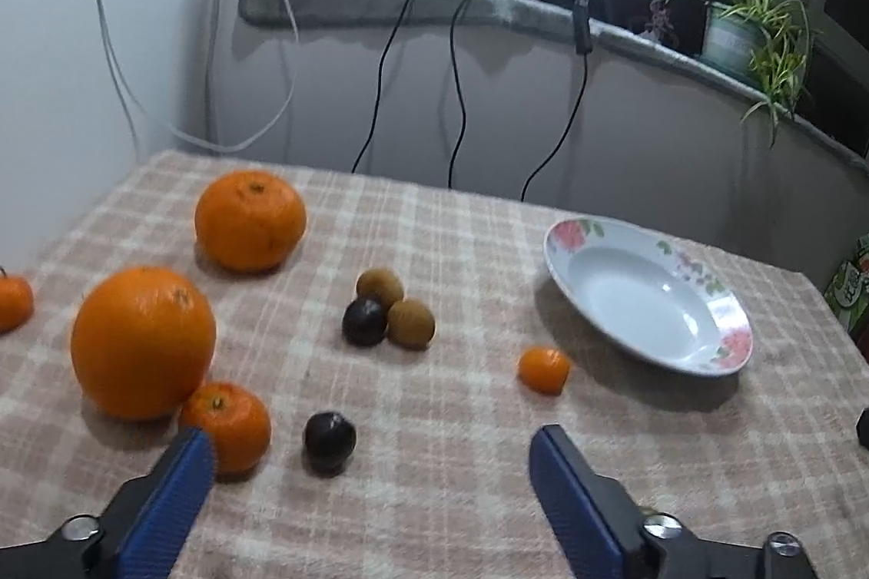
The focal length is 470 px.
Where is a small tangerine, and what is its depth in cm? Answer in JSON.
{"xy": [545, 368], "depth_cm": 24.2}
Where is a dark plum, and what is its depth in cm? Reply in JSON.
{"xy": [330, 442], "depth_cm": 18.7}
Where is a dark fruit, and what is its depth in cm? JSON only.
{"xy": [365, 321], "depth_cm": 25.6}
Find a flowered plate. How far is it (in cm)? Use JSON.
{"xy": [646, 298], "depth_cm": 32.3}
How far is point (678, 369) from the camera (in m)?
0.224
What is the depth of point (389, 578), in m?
0.157
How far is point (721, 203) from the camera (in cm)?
57.9
